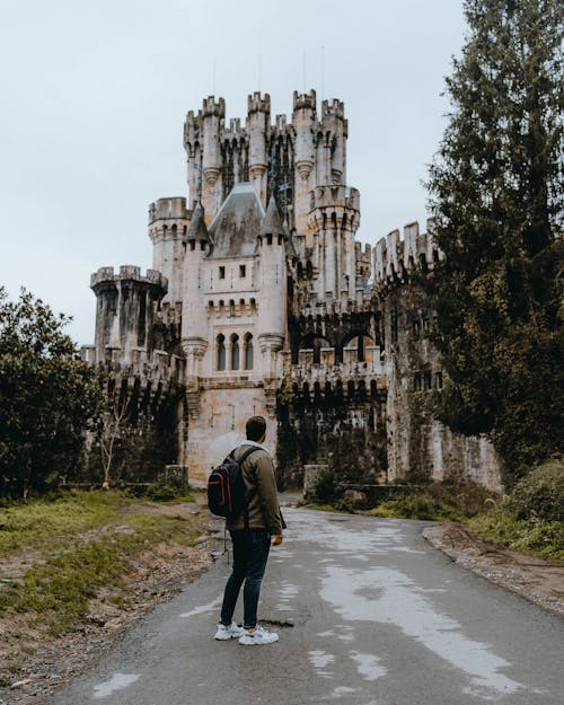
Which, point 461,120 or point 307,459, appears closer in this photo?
point 461,120

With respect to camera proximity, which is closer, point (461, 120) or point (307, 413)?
point (461, 120)

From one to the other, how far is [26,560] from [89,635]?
3.60 metres

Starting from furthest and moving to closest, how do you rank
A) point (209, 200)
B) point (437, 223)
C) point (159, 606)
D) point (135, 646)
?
point (209, 200), point (437, 223), point (159, 606), point (135, 646)

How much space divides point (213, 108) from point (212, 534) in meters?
49.2

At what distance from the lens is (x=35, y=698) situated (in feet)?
18.5

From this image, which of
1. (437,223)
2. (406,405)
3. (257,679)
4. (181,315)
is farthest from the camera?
(181,315)

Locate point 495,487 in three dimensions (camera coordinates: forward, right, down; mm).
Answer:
(29453, 8908, 5641)

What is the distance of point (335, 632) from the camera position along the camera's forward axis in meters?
7.27

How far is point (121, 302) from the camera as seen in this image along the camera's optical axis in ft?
141

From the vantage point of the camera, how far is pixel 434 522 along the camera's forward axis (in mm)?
22391

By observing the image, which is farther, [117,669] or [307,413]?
[307,413]

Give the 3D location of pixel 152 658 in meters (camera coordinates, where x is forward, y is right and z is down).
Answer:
(6.52, -1.19, 2.82)

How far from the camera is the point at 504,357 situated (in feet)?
67.8

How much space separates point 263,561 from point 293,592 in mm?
2834

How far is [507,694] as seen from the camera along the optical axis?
17.4ft

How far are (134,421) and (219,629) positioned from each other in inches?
1259

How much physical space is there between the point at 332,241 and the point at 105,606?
45.5 m

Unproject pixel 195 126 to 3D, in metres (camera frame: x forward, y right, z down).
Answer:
(61.34, -7.49, -19.58)

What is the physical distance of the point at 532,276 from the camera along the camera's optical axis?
21250mm

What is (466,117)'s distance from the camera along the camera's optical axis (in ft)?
79.9

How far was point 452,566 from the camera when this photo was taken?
1205 cm

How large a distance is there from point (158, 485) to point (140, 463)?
10416 millimetres
